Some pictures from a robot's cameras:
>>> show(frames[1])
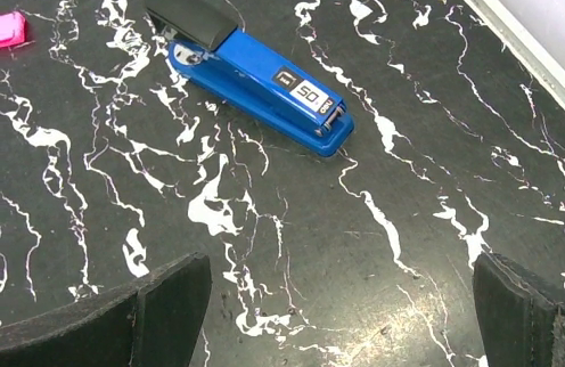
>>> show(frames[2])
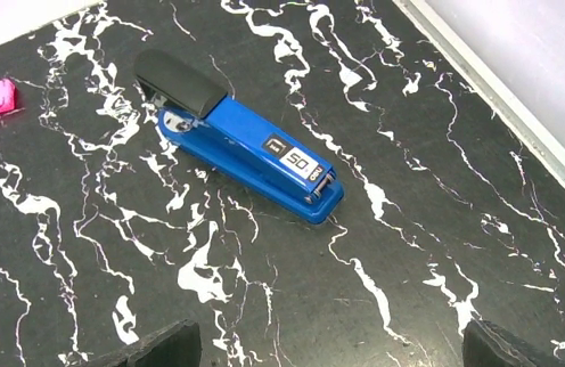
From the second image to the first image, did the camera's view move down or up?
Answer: Down
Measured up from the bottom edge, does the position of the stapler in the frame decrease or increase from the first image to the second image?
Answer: Decrease
